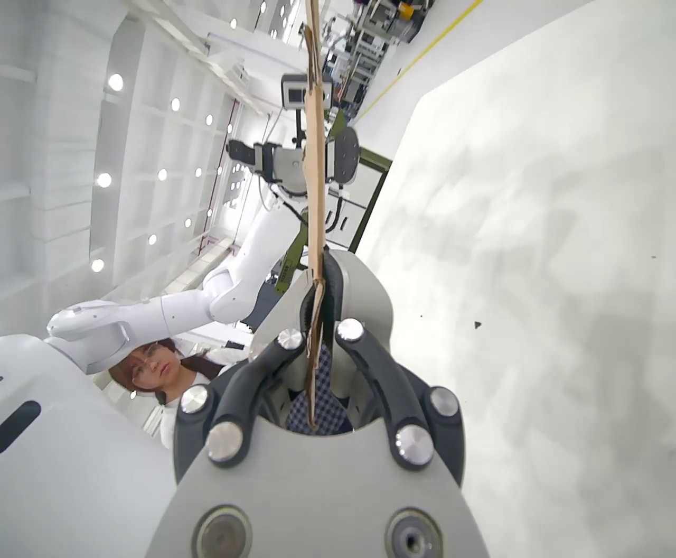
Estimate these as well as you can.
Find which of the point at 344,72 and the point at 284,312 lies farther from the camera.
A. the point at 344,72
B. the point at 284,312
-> A.
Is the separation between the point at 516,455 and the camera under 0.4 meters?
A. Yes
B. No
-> A.
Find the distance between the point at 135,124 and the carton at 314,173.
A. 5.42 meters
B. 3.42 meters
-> A.
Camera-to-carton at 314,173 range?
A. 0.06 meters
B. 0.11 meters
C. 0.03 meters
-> B.
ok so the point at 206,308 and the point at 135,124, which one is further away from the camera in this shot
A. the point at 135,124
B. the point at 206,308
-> A.
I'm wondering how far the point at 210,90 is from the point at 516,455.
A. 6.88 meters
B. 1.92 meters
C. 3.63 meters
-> A.
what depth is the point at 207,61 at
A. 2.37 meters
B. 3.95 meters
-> B.
